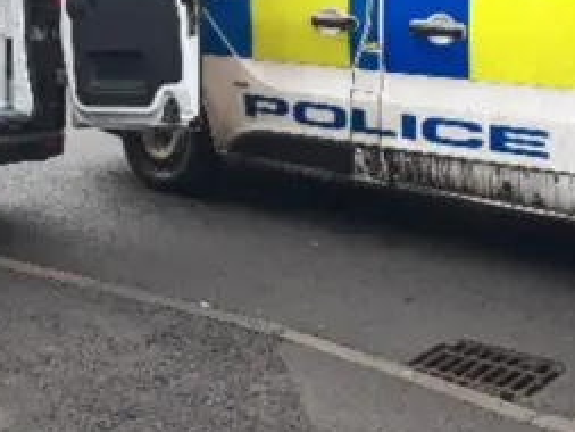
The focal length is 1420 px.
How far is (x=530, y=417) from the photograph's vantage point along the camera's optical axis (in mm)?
4562

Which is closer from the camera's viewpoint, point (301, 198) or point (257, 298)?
point (257, 298)

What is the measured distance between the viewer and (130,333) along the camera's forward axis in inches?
207

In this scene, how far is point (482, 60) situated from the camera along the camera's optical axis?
5.98m

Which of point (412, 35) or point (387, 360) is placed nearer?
point (387, 360)

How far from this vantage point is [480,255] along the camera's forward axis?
21.2ft

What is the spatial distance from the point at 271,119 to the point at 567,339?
2111mm

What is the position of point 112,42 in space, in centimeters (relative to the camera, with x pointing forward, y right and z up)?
(673, -83, 83)

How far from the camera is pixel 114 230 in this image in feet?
22.2

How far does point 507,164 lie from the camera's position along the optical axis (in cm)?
604

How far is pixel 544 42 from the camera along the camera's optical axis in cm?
577

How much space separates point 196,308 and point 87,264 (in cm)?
81

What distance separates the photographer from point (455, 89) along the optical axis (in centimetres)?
612

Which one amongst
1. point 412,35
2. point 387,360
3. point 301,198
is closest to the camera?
point 387,360

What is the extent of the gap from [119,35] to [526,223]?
2.17 metres

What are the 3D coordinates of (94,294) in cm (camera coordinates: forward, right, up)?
(571, -78, -32)

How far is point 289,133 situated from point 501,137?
1.21 meters

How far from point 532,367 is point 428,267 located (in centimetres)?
126

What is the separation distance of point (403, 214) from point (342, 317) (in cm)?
168

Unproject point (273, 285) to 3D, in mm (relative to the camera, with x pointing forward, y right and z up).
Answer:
(5977, -58, -290)

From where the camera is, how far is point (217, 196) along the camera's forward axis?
297 inches

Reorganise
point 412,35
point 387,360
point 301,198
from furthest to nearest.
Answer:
point 301,198
point 412,35
point 387,360

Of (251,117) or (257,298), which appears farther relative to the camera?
(251,117)
